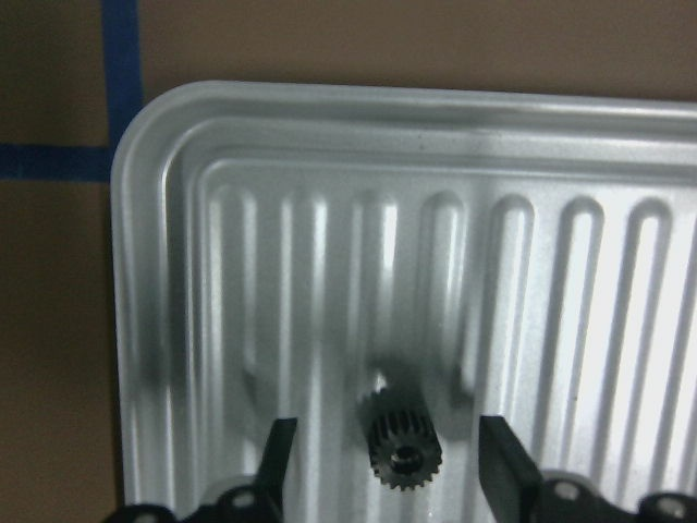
How far from the camera would you say the point at (468, 217) is?
Options: 8.6cm | 14.7cm | 5.0cm | 2.9cm
14.7cm
How far from the camera would you say the point at (586, 413) is?
Options: 16.0cm | 29.4cm
16.0cm
How far from the camera would you say the point at (4, 476) is?
Options: 28.1cm | 16.4cm | 9.5cm
16.4cm
